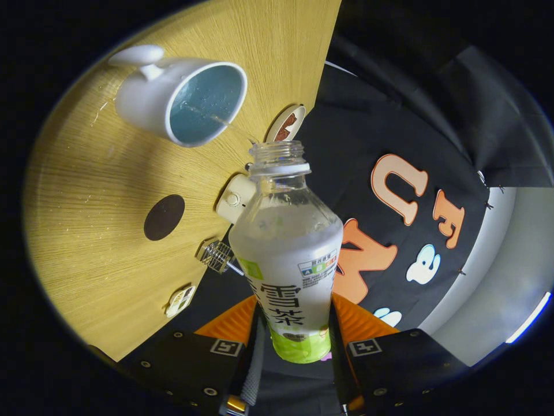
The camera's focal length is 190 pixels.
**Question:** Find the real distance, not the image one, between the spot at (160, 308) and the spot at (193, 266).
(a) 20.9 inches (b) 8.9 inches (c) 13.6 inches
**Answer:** b

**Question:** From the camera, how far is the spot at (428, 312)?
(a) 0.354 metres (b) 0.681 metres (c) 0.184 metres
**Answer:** b

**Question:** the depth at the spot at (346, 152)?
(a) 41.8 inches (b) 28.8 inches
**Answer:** b

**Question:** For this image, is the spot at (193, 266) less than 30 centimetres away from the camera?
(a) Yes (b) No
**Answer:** b

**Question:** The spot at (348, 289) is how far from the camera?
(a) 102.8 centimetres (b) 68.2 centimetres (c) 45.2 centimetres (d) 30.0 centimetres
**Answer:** b

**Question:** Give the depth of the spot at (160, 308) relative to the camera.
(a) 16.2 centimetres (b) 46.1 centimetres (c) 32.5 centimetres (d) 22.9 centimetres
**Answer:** b

